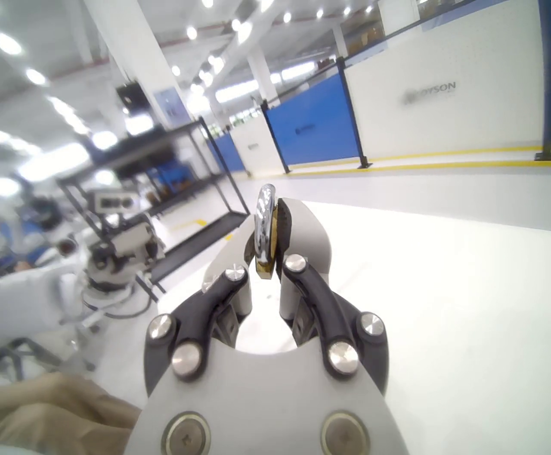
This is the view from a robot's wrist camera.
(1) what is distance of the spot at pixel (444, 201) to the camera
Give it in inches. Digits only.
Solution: 53.2
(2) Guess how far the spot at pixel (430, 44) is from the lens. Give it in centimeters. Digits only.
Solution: 140.8
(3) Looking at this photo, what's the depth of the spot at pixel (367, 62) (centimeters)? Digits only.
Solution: 179.5
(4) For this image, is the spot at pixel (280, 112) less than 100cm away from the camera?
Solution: No
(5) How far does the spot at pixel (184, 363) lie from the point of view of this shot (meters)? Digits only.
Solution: 0.056
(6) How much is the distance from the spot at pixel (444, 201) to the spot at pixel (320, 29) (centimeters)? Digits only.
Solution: 498.6
